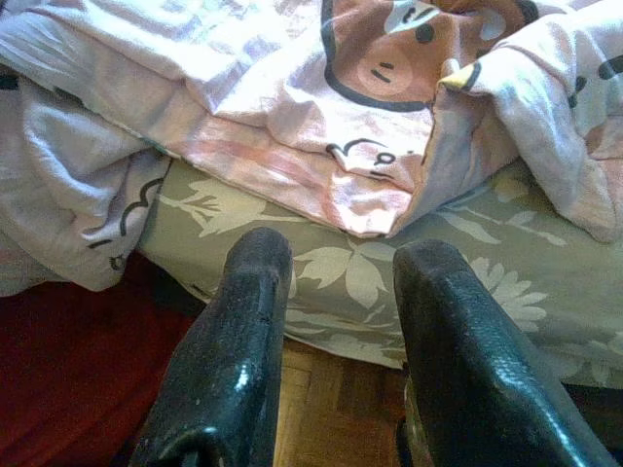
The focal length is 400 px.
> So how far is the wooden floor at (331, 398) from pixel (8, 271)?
51.1 cm
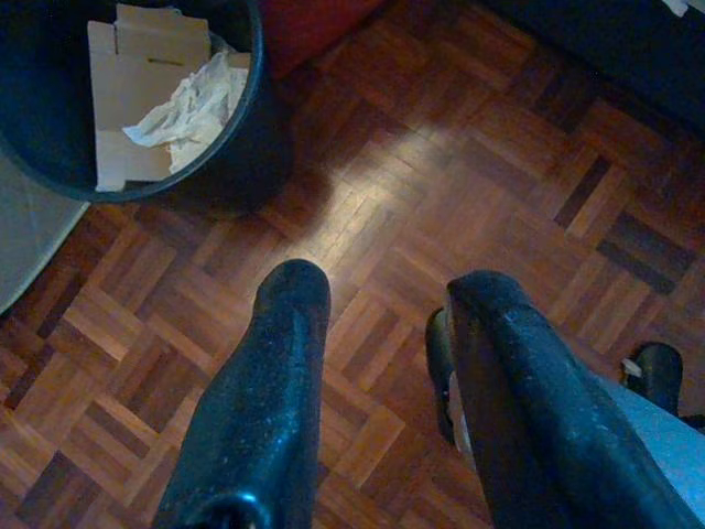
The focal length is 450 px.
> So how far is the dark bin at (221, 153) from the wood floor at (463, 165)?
37.9 cm
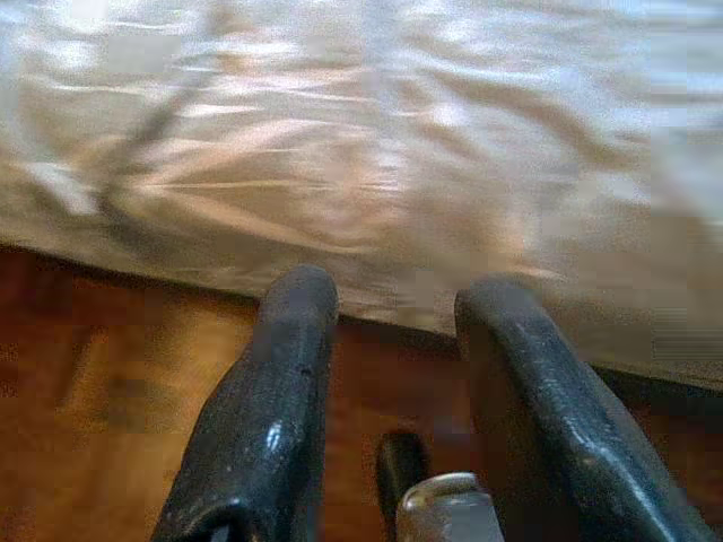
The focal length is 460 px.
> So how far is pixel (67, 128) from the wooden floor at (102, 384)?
65.2 cm
